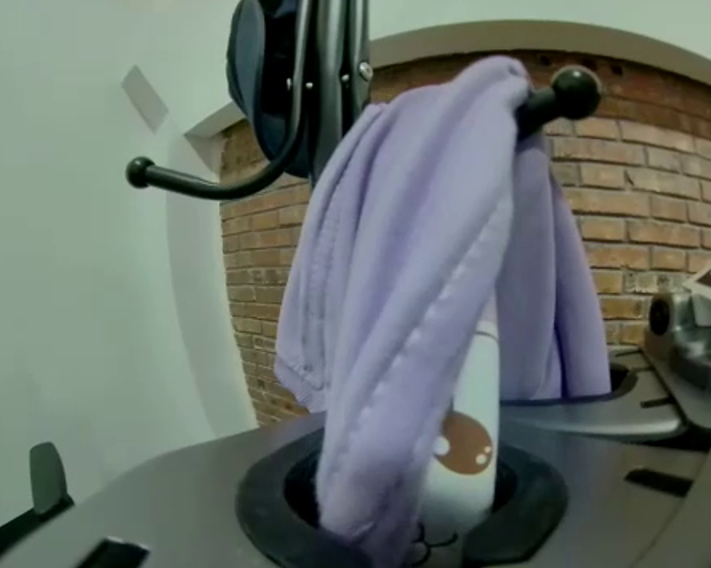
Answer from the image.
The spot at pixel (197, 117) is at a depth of 25 inches.
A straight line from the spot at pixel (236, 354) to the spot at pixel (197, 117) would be 33 inches long.
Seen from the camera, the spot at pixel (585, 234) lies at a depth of 14 inches.
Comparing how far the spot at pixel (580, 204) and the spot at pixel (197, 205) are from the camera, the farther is the spot at pixel (197, 205).
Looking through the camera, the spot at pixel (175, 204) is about 27 inches away.
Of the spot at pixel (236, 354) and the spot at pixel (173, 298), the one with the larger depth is the spot at pixel (236, 354).
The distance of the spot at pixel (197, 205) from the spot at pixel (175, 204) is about 3 inches.
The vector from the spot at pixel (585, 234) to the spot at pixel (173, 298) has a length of 44 inches.
